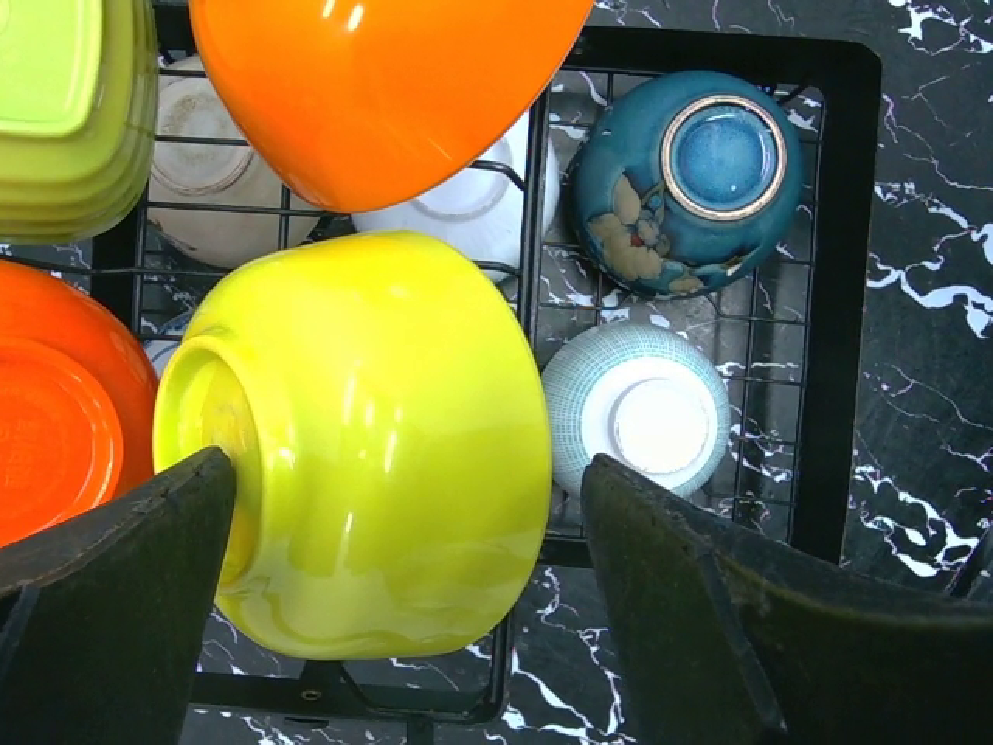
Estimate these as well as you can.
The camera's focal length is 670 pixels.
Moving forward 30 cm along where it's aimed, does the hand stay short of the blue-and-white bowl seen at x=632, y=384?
No
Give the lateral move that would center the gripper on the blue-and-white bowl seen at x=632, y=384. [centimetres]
11.3 cm to the right
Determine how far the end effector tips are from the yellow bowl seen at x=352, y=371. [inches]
~1.1 in
